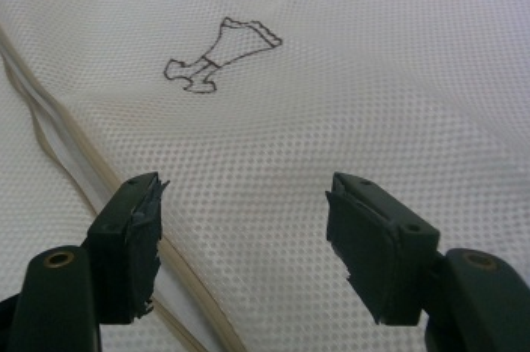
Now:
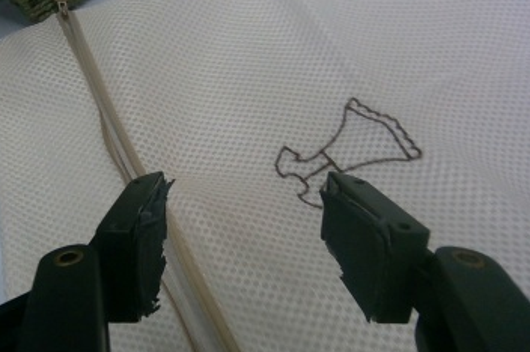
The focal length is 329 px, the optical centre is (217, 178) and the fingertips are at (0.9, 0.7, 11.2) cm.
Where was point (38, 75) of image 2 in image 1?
out of view
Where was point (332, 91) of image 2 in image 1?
[207, 15]
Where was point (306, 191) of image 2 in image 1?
[191, 85]
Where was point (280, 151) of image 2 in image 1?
[168, 63]
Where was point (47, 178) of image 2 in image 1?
out of view
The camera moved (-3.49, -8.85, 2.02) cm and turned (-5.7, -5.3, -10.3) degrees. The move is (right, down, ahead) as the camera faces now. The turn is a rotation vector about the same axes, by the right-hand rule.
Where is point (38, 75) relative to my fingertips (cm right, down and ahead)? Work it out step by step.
Match in image 1: out of view, so can't triangulate
Depth by eye: about 22.3 cm
Right of the camera: about -12.3 cm
Down from the camera: about -7.1 cm
Offset = (right, down, depth) - fingertips = (-12.3, -7.1, 22.3) - (0.9, 0.7, 11.2) = (-13.2, -7.8, 11.1) cm
Between the fingers? no
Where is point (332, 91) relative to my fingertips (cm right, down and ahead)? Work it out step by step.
Match in image 1: (207, 15)
Lens distortion: small
Corrected for the turn = (207, 15) rotated by (5.7, 5.3, 10.3) degrees = (272, -25)
Disparity in y = -25 - 91 = -116 px
Pixels from centre = -25 - 178 = -203 px
Depth = (focal length * move down - pixels from centre * move ahead) / disparity = (329 * (-8.85) - (-203) * 2.02) / (-116) = (-2911.65 - (-410.06)) / (-116) = -2501.59 / (-116) = 21.6 cm
Right of the camera = (x - centre x) * depth / focal length = (332 - 217) * 21.6 / 329 = 7.6 cm
Down from the camera = (y - centre y) * depth / focal length = (91 - 178) * 21.6 / 329 = -5.7 cm
Offset = (right, down, depth) - fingertips = (7.6, -5.7, 21.6) - (0.9, 0.7, 11.2) = (6.7, -6.4, 10.4) cm
Between the fingers? no
